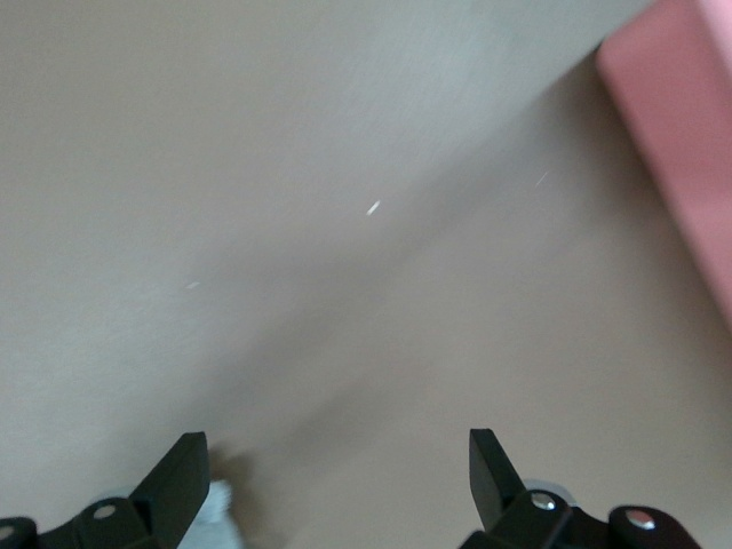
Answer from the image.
the pink bin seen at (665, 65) offset from gripper (L/R) (inches): right 6.3
Image-frame vertical shift to point the jaws at the pink bin: up
